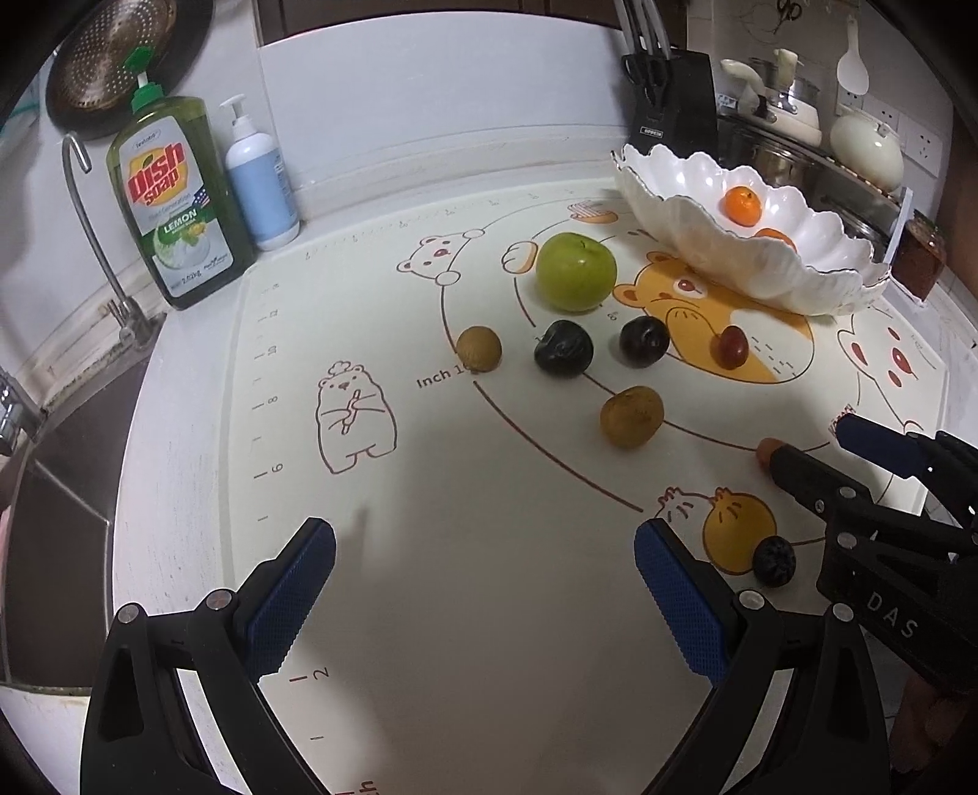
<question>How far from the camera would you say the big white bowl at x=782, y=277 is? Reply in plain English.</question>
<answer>Around 6.7 inches.</answer>
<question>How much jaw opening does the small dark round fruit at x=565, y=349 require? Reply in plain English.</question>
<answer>That'd be about 1.0 inches.</answer>
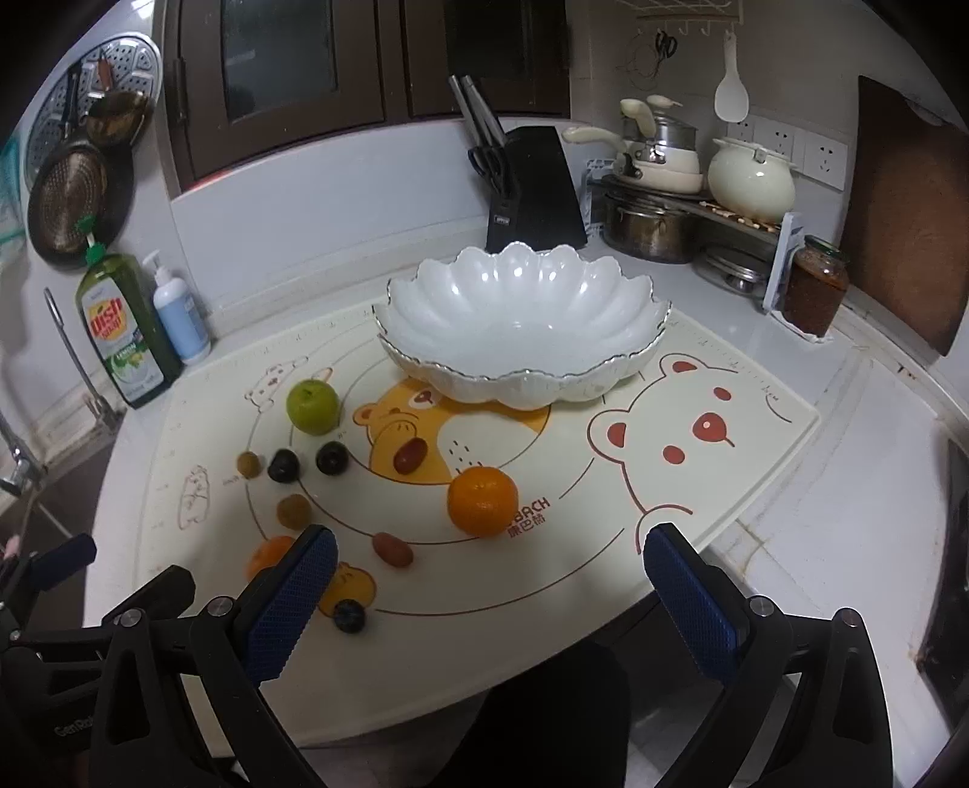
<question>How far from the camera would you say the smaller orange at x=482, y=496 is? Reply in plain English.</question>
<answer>Around 8.8 inches.</answer>
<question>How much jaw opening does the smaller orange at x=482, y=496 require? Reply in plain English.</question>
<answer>That'd be about 1.8 inches.</answer>
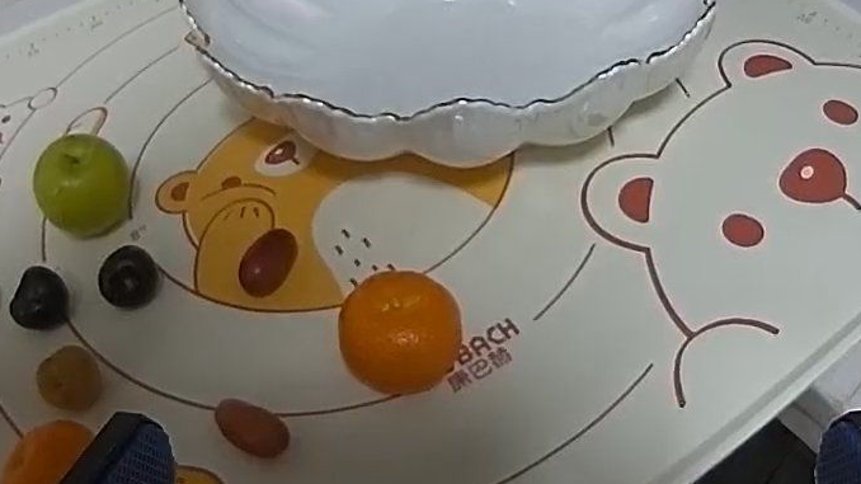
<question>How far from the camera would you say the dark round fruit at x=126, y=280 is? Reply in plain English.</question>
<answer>Around 12.0 inches.</answer>
